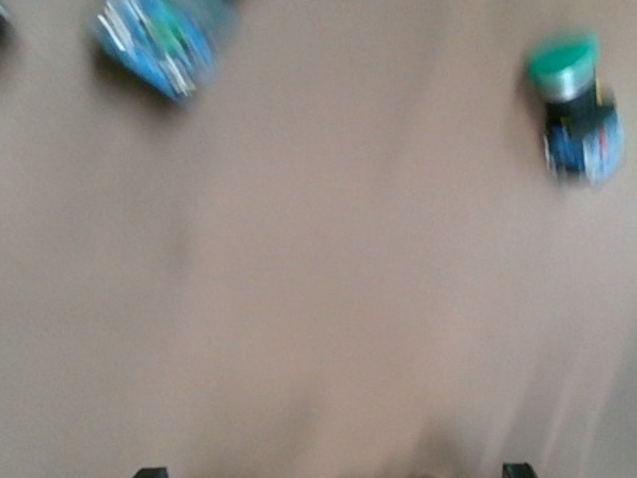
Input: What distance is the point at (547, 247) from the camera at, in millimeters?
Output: 342
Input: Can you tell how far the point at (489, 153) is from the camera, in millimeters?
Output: 306
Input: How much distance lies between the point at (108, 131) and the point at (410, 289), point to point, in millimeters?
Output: 163
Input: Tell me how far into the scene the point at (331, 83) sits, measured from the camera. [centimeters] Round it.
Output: 26
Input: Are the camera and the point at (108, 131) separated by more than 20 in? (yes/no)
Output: No.
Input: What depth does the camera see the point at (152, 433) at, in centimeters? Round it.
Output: 25
